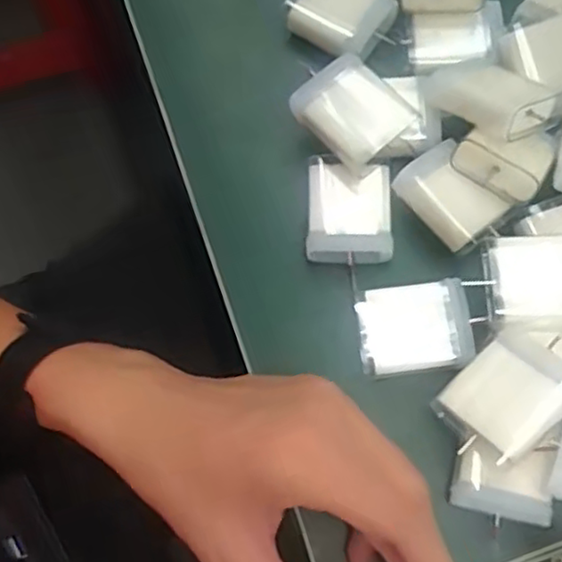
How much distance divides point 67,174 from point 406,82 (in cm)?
129.3

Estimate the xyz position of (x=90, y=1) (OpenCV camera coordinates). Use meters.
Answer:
(-0.303, -0.446, 1.091)

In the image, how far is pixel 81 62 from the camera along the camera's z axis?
1.215 m

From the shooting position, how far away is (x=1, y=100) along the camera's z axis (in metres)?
1.339

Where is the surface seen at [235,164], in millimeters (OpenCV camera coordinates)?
(-27, -69, 403)

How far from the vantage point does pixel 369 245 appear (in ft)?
1.068

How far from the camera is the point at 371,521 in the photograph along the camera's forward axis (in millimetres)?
239

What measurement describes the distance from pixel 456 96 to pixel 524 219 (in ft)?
0.223

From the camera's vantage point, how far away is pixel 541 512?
0.943ft

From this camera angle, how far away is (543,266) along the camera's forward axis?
0.309 m

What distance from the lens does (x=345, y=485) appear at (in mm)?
239

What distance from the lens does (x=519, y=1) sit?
1.189 feet

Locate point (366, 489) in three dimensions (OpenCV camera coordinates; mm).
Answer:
(30, 73, 238)

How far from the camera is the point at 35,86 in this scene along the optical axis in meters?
1.287
